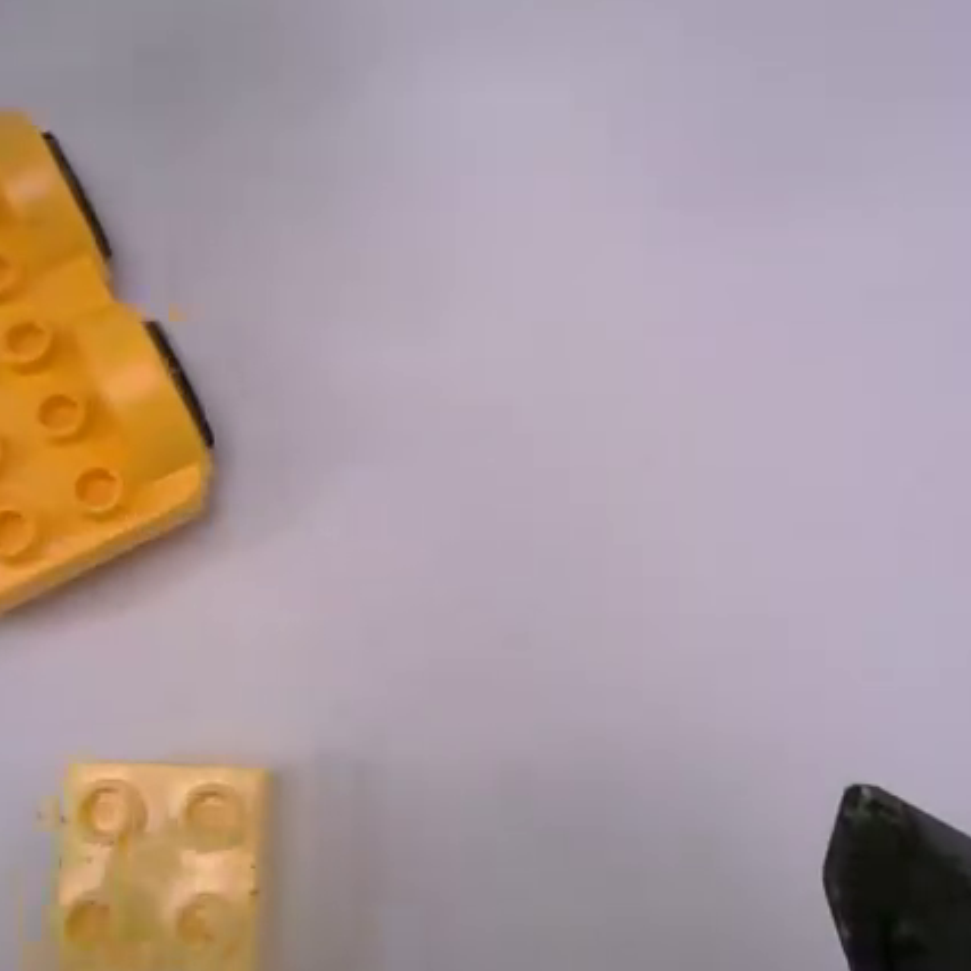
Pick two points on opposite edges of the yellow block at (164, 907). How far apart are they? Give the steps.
True span: about 3.1 cm
Endpoints: (53, 902), (263, 913)
Apparent span = sqrt((263 - 53)^2 + (913 - 902)^2) = 210 px
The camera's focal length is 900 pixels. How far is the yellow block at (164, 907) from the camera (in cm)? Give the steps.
Distance = focal length * true span / apparent span = 900 * 3.1 / 210 = 13.3 cm
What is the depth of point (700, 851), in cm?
16.1
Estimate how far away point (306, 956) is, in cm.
15.2
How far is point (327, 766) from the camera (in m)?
0.162
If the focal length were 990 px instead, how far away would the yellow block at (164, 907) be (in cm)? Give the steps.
Distance = focal length * true span / apparent span = 990 * 3.1 / 210 = 14.6 cm
